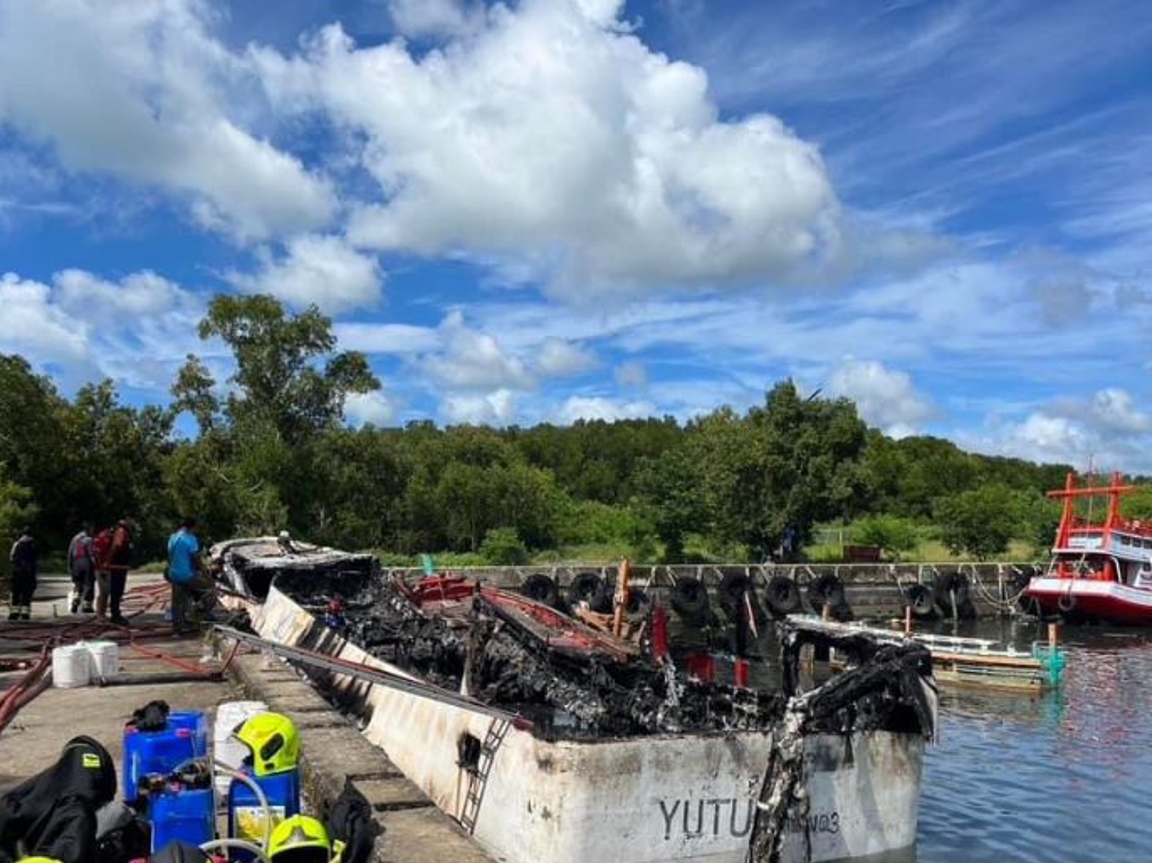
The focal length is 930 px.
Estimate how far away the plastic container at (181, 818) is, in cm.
435.5
